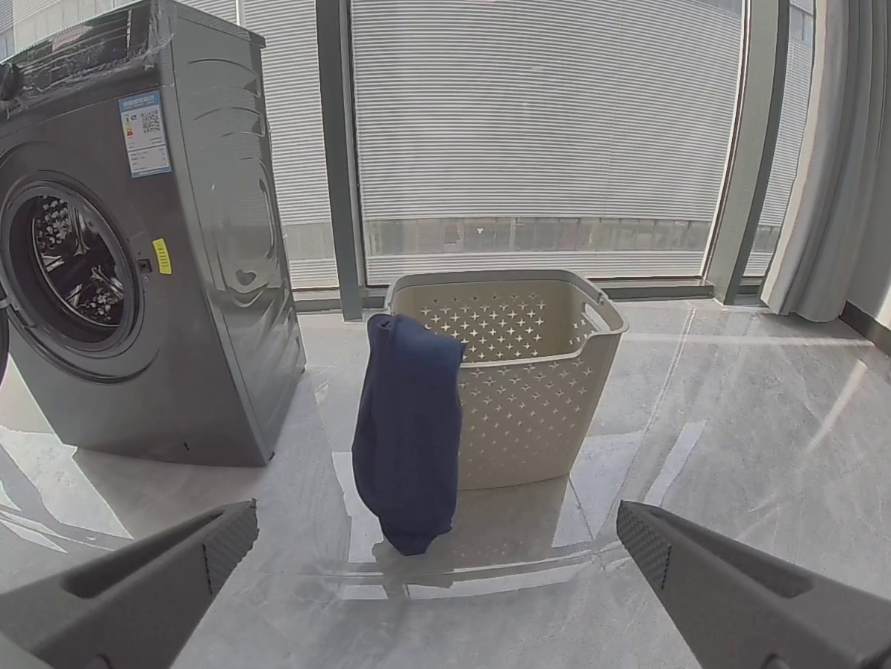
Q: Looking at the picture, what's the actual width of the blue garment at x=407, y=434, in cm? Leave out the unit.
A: 15
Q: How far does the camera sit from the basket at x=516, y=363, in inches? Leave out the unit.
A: 21
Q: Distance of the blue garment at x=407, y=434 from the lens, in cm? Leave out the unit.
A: 53
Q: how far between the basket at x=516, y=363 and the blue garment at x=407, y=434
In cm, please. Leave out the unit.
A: 19
